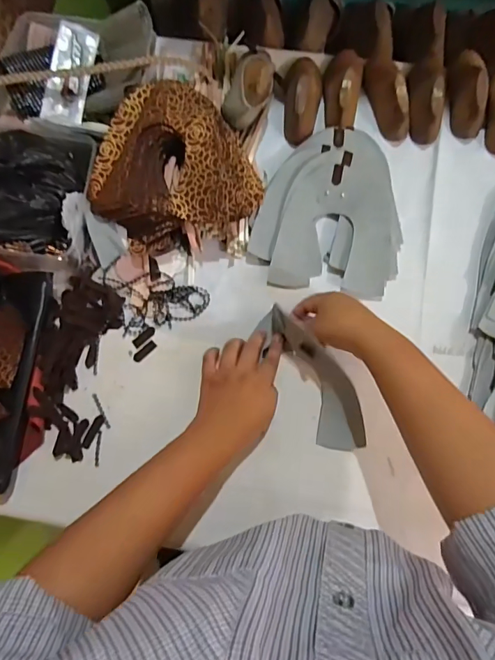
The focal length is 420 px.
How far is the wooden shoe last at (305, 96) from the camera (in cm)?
57.3
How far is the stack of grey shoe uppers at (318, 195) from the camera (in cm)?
53.5
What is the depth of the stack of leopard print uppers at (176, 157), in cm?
51.9
